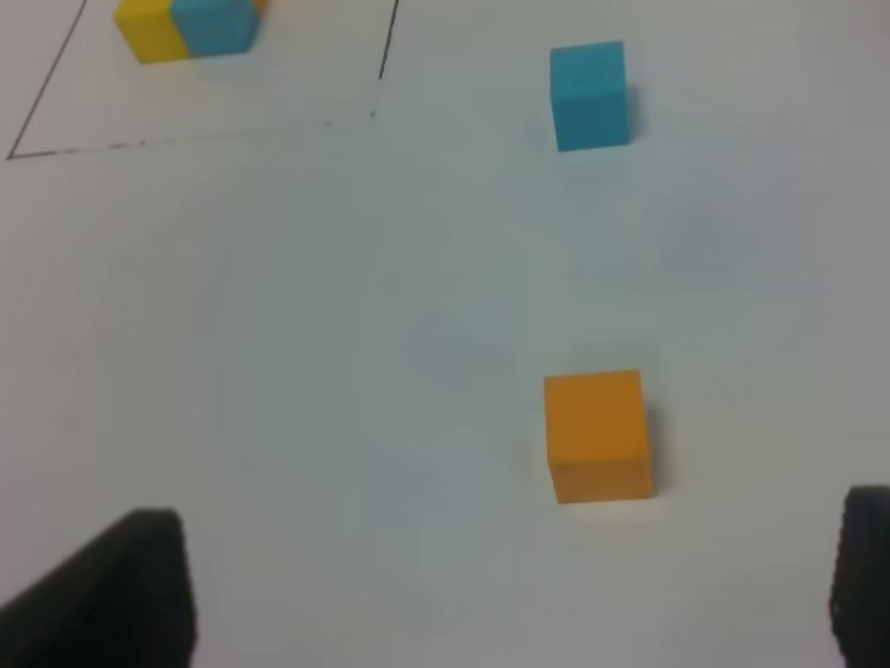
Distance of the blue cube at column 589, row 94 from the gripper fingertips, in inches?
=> 15.1
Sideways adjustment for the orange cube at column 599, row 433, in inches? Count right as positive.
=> 1.9
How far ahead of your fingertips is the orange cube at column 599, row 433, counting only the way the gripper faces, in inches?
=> 8.3
